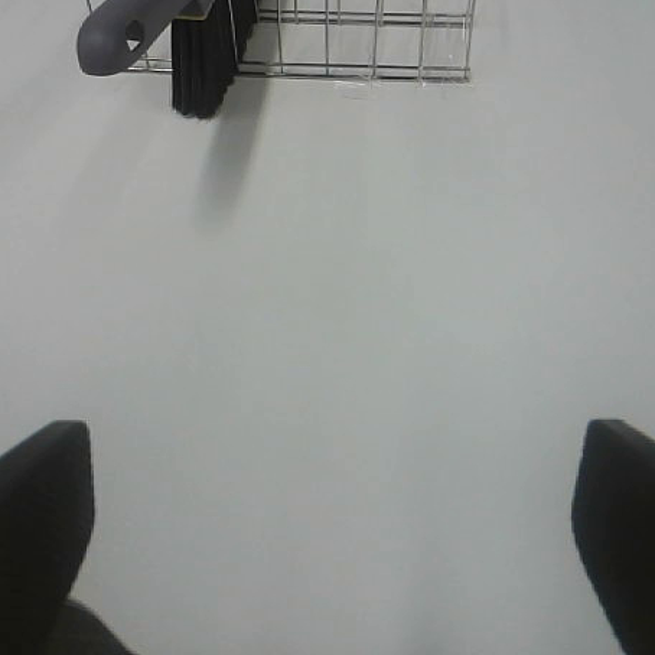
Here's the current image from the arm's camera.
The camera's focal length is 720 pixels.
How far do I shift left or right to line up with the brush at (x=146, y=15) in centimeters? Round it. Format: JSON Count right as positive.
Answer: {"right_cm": -10}
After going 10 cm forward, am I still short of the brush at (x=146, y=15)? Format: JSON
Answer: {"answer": true}
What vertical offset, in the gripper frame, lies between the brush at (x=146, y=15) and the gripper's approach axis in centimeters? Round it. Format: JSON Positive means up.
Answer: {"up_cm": 7}
